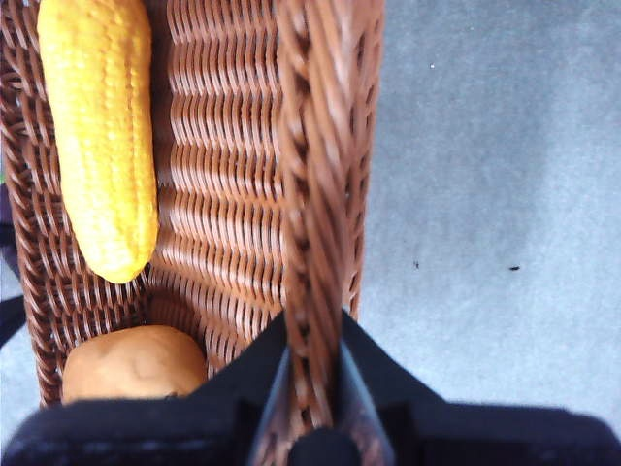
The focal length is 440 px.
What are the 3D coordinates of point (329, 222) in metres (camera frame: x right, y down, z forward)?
(0.003, -0.002, 0.099)

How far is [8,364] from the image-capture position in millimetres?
418

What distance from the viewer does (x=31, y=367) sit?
40.8 centimetres

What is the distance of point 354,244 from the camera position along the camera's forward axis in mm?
133

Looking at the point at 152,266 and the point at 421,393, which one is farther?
the point at 152,266

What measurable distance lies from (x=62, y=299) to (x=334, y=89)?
0.192 meters

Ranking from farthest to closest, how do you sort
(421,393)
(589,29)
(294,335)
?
(589,29)
(294,335)
(421,393)

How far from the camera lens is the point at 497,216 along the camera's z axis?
239mm

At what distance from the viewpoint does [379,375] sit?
89mm

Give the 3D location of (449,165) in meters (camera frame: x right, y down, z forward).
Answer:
(0.073, -0.037, 0.242)

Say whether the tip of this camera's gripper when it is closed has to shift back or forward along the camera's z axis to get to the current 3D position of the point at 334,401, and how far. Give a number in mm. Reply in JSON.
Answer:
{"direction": "back", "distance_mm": 37}

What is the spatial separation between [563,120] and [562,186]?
0.033 meters

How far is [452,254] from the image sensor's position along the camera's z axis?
9.86 inches

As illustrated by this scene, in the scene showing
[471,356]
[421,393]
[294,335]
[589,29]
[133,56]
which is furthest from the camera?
[471,356]

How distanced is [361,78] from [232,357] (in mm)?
141

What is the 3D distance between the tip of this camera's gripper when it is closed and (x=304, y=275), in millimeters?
35

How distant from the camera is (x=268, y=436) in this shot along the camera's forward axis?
6.8 cm

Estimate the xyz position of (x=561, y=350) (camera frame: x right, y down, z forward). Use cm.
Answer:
(13.3, 6.5, 24.0)

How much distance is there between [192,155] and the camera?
190 millimetres

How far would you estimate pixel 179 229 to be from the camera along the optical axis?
0.204 metres

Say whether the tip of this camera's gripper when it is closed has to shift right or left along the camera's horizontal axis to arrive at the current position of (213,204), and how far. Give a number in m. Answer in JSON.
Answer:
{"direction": "left", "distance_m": 0.044}

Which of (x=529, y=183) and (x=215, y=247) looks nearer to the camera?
(x=215, y=247)

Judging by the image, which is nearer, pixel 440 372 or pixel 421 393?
pixel 421 393

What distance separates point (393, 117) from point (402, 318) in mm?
120

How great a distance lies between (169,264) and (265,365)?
13.9cm

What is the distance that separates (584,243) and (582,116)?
0.064 meters

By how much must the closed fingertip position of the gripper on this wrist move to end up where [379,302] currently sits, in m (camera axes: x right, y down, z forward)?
(0.038, 0.018, 0.137)
